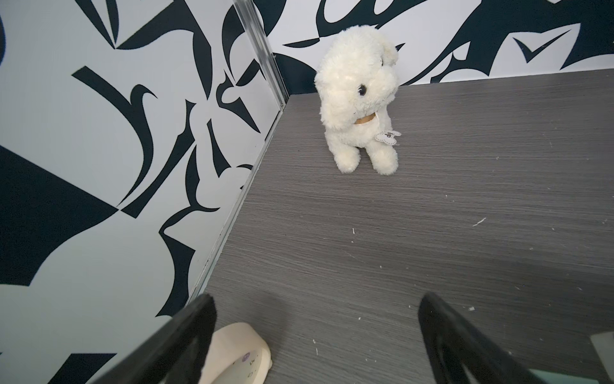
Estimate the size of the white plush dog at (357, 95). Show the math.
Physical span ≈ 21.6 cm
Edge pixels: (355, 26), (359, 164)
Span in pixels = √((359 − 355)² + (164 − 26)²) = 138 px
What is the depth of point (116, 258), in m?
0.323
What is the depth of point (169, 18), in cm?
37.0
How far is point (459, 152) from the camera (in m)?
0.397
